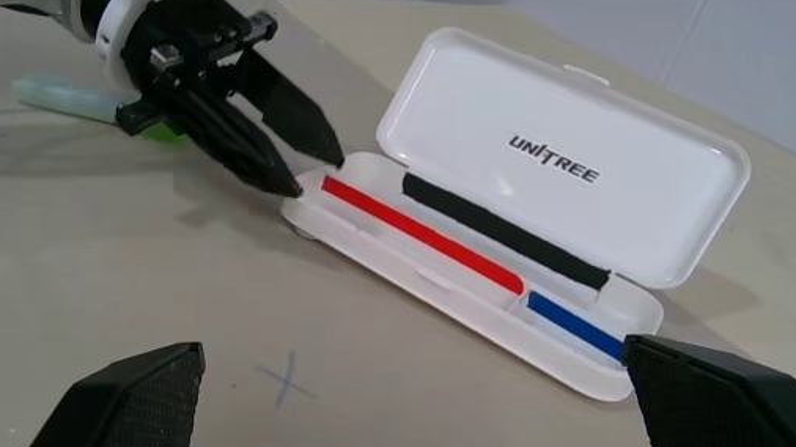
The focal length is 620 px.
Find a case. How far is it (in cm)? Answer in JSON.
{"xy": [537, 199], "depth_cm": 32.9}
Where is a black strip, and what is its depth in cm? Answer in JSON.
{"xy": [480, 221], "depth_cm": 33.6}
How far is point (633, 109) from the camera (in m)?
0.311
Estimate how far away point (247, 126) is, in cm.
28.8
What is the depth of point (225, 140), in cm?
28.7
